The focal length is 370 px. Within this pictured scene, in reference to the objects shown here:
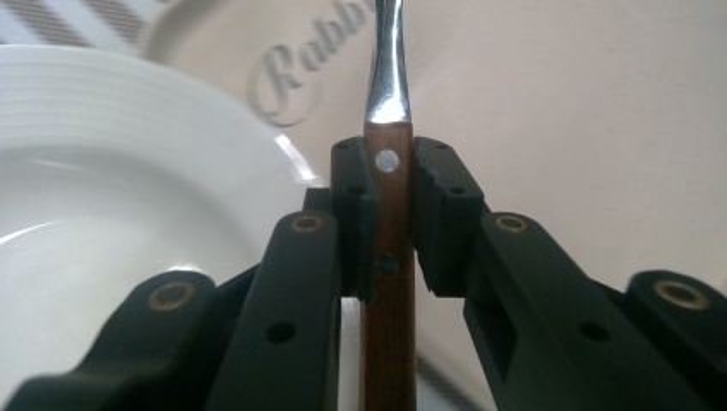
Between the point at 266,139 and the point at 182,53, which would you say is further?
the point at 182,53

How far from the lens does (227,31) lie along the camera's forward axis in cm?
16.0

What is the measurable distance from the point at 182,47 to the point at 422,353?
161mm

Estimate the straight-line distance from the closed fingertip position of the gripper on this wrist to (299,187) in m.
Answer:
0.030

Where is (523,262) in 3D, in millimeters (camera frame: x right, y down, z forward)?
(29, 11, 68)

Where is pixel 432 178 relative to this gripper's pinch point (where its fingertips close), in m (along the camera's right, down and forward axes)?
(0.012, -0.002, -0.020)

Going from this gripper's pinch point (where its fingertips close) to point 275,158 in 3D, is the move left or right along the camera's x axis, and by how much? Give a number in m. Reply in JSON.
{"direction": "left", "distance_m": 0.034}

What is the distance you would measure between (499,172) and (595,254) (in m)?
0.056

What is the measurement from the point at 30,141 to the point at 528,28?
20.5 centimetres

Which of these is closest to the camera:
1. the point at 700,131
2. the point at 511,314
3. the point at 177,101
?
the point at 511,314

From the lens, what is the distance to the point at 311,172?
0.122 meters

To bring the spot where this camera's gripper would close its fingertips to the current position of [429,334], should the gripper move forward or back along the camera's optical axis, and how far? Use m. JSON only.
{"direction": "forward", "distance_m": 0.038}

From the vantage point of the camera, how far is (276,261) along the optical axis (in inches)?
2.71

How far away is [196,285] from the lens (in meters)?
0.065

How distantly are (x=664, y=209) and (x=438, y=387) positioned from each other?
5.18 inches

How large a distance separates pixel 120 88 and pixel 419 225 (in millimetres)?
106

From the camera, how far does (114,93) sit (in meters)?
0.120

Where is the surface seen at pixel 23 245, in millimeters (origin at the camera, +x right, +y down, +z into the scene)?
(-122, 14, 132)

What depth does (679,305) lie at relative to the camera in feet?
0.198

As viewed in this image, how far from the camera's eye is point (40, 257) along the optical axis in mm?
133

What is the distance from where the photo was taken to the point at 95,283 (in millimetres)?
134

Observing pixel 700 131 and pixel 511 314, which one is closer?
pixel 511 314

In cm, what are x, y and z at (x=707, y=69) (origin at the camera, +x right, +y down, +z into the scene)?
(17.1, -6.8, 18.5)

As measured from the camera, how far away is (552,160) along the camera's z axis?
16.7 centimetres

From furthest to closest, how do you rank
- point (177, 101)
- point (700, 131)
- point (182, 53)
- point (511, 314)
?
1. point (700, 131)
2. point (182, 53)
3. point (177, 101)
4. point (511, 314)

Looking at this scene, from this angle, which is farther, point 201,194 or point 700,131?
point 700,131

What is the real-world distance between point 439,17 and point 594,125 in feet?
0.287
